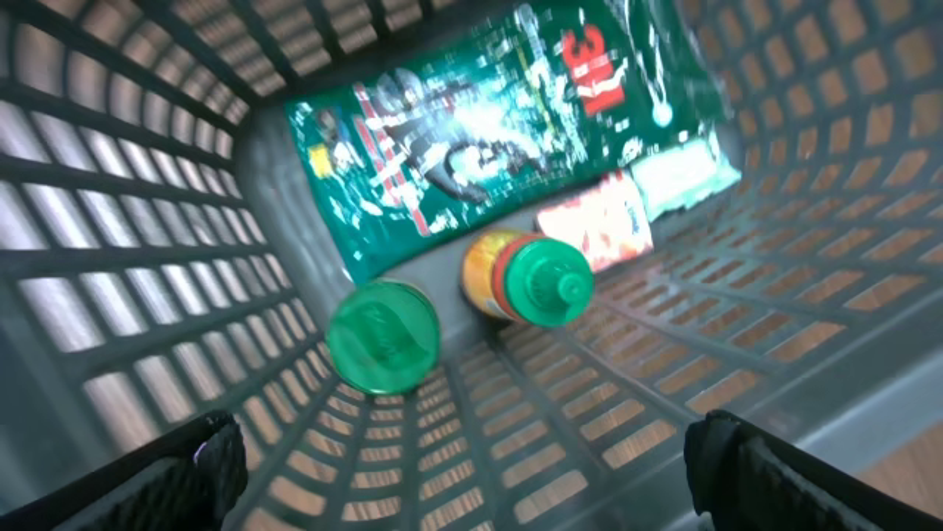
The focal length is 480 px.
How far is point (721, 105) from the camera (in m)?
0.345
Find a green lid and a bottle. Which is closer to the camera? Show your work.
Green lid: pixel (385, 334), depth: about 28.0 cm
Bottle: pixel (525, 272), depth: about 23.9 cm
Comparison: 23.9 < 28.0
Closer to the camera: bottle
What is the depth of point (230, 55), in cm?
28.3
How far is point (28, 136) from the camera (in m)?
0.172
